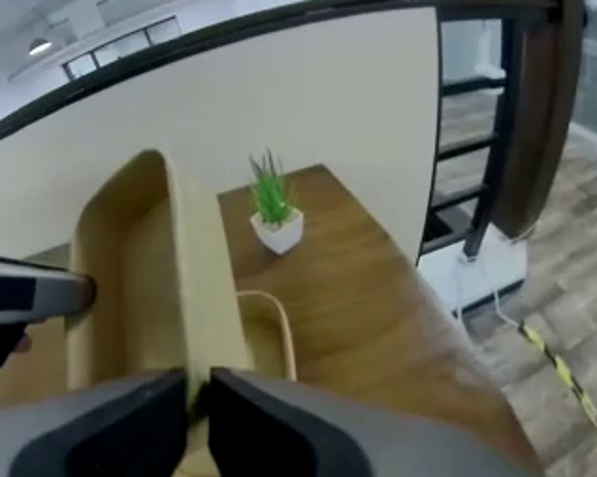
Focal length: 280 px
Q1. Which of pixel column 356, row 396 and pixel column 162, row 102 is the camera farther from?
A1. pixel column 162, row 102

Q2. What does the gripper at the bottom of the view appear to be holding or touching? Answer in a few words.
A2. The side of a tan box-like container

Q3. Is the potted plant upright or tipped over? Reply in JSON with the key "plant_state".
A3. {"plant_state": "upright"}

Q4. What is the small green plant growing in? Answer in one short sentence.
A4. The green plant is in a small white pot.

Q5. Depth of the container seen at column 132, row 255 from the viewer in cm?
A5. 16.9 centimeters

